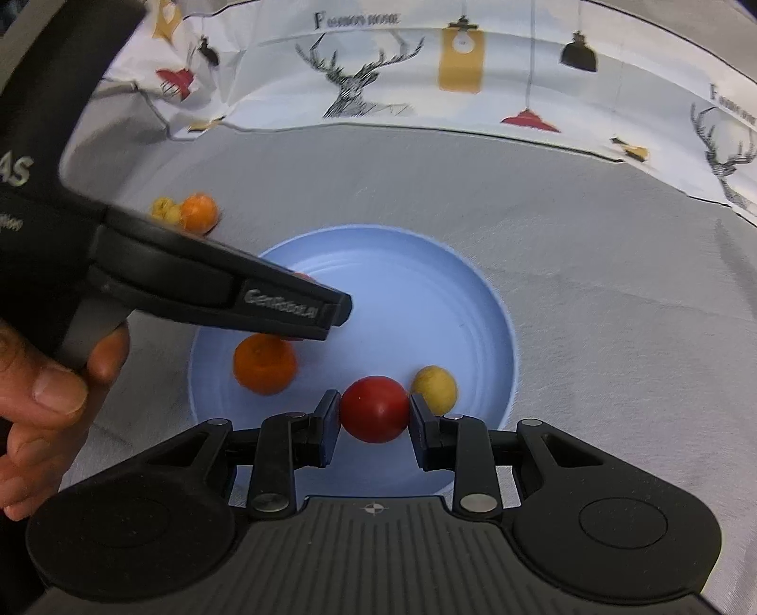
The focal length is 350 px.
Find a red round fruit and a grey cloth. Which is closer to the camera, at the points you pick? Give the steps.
Red round fruit: pixel (374, 408), depth ≈ 13.0 cm
Grey cloth: pixel (627, 283), depth ≈ 23.8 cm
Depths: 13.0 < 23.8
Closer to the camera: red round fruit
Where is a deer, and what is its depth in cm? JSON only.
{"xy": [348, 105], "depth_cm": 43.4}
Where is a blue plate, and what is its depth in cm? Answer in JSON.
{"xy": [424, 308], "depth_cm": 23.5}
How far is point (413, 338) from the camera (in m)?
0.224
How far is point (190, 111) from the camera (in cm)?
43.8
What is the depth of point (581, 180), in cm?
31.1
